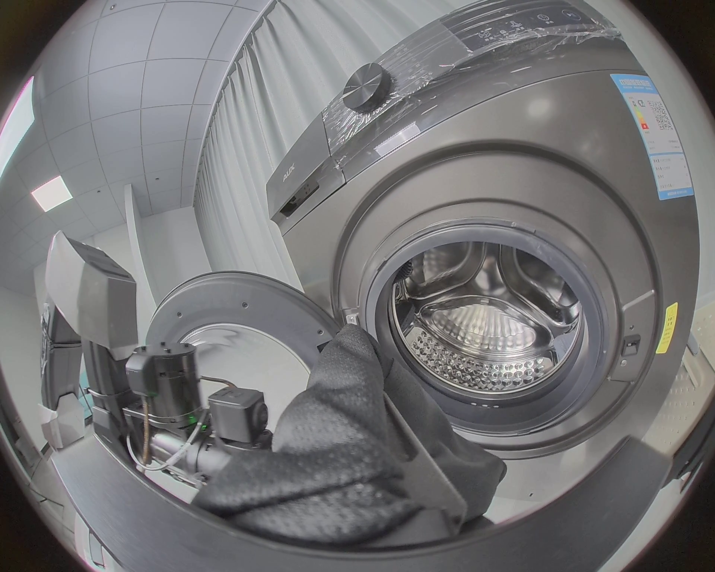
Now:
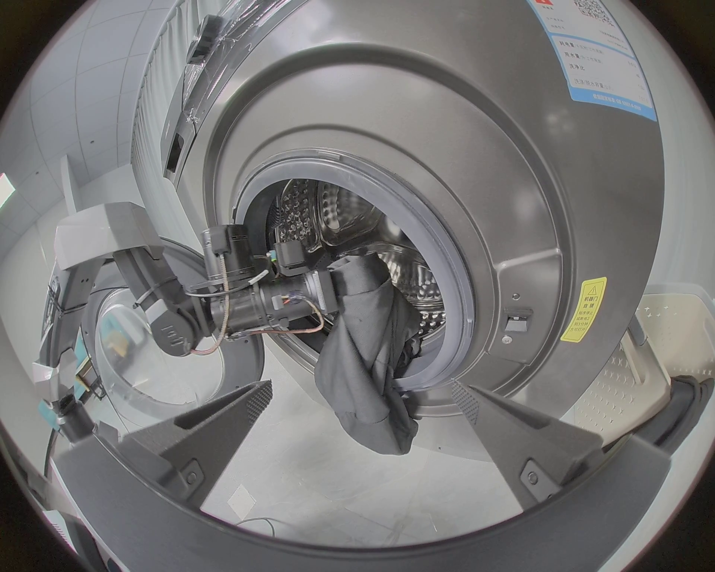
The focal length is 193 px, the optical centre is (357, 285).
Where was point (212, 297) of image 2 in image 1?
moved
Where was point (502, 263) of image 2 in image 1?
[625, 305]
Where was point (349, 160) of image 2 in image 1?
[538, 233]
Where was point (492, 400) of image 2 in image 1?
on the gripper
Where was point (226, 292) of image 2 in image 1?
moved
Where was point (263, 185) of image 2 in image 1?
[438, 243]
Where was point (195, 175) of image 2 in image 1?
[328, 223]
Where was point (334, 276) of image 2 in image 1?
moved
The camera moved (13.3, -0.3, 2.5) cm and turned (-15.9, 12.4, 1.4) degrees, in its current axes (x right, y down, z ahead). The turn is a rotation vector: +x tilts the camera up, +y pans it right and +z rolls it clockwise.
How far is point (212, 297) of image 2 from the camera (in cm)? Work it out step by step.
Match in image 1: it moved, so can't triangulate
Depth by eye ≈ 18.1 cm
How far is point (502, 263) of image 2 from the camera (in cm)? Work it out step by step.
Match in image 1: (625, 305)
Lens distortion: too large to triangulate
Depth by eye ≈ 10.7 cm
